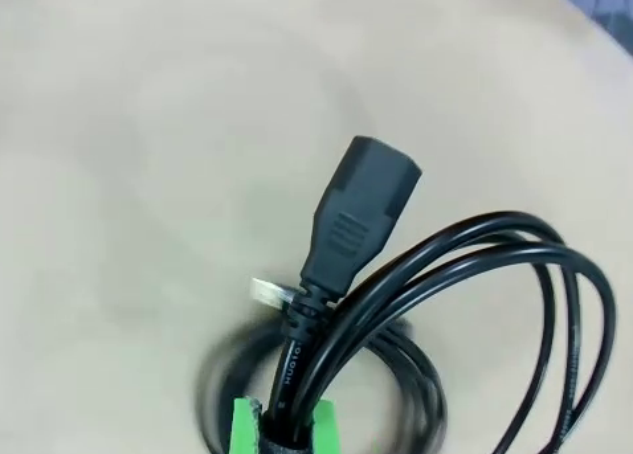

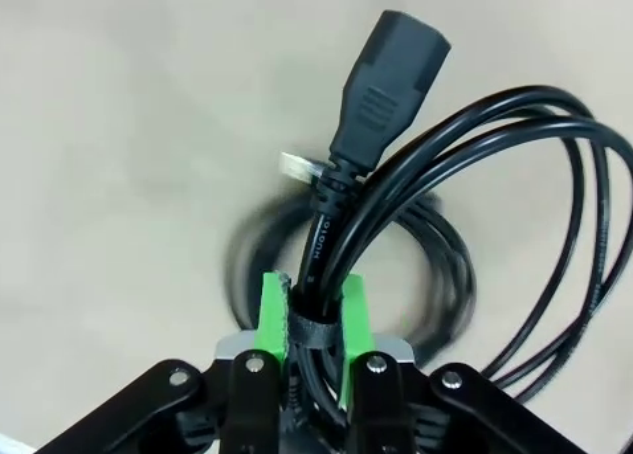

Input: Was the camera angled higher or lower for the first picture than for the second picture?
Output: higher
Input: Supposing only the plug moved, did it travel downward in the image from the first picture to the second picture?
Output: no
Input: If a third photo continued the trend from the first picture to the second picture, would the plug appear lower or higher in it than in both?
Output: higher
